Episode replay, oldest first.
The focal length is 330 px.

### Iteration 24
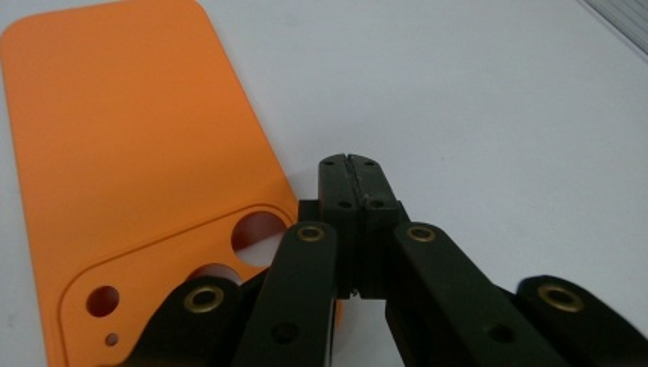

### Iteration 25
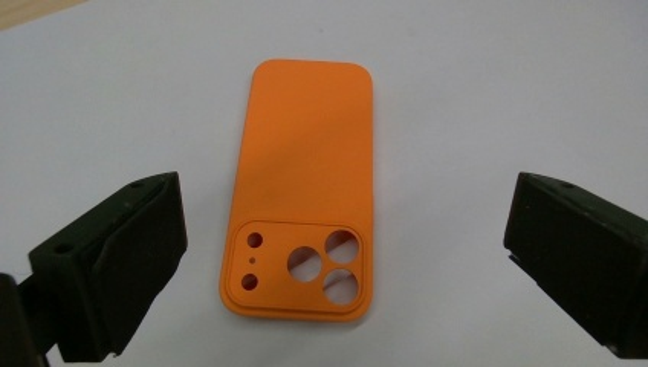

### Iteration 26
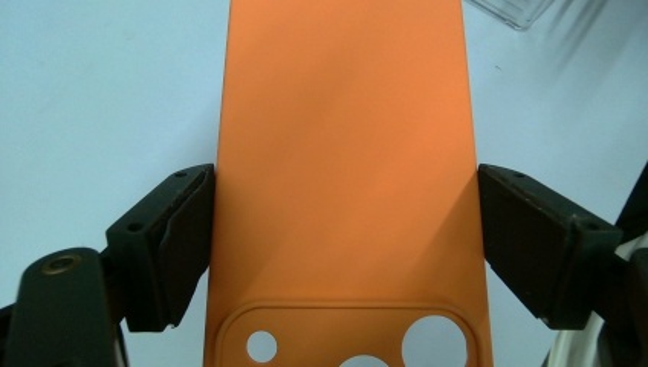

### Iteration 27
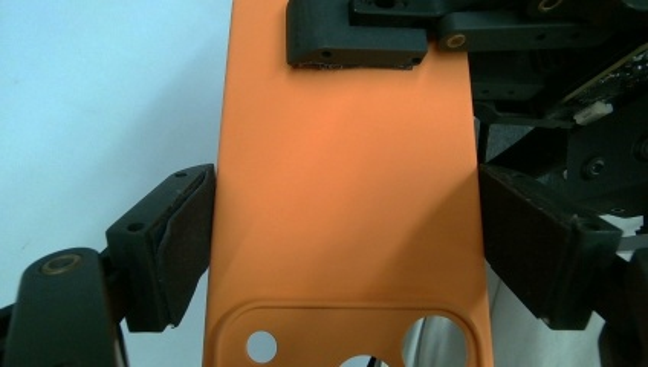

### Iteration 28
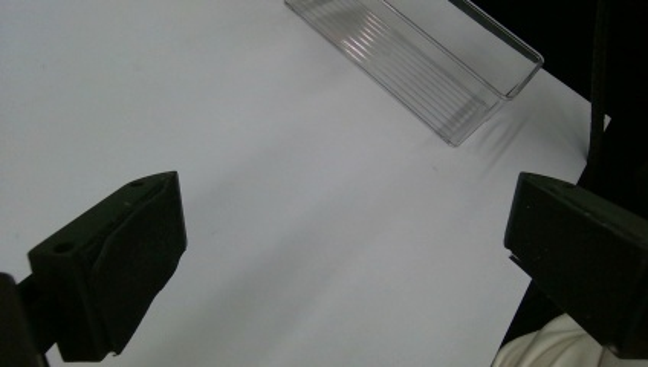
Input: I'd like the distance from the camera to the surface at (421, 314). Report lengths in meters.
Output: 0.237 m
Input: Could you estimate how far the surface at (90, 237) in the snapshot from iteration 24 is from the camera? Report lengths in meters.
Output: 0.094 m
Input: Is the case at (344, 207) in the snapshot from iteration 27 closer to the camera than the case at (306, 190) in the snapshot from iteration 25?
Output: yes
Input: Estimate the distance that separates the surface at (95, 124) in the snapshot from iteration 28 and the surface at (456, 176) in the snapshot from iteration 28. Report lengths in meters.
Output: 0.303 m
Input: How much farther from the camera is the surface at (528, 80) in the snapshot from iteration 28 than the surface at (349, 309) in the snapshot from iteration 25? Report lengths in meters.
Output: 0.142 m
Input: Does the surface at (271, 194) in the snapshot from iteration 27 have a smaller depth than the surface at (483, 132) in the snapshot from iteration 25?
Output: yes
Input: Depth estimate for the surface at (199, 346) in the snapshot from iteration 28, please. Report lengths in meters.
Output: 0.192 m
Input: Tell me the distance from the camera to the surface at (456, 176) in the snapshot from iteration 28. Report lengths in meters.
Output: 0.313 m
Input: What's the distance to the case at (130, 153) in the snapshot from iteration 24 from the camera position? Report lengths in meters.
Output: 0.107 m
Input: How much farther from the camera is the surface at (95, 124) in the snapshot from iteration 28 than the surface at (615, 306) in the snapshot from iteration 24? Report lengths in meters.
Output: 0.120 m
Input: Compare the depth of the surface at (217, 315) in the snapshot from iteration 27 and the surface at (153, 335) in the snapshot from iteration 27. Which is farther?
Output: the surface at (153, 335) in the snapshot from iteration 27
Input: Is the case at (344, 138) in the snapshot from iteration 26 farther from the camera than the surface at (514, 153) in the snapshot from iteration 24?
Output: no
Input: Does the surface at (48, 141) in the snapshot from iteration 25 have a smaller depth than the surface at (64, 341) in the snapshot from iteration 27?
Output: no
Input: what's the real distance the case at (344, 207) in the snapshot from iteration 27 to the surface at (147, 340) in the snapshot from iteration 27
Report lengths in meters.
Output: 0.154 m
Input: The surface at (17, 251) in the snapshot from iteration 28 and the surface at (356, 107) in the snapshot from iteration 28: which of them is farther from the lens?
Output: the surface at (356, 107) in the snapshot from iteration 28
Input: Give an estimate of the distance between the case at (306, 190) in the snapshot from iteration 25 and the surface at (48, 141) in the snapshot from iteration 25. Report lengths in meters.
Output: 0.160 m
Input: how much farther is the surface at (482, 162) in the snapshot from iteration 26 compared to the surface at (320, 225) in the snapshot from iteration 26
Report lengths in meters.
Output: 0.136 m
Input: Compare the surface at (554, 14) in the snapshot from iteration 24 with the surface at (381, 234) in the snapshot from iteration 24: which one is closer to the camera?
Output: the surface at (381, 234) in the snapshot from iteration 24
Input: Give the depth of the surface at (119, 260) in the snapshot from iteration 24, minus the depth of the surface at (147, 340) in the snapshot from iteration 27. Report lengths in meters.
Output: -0.084 m
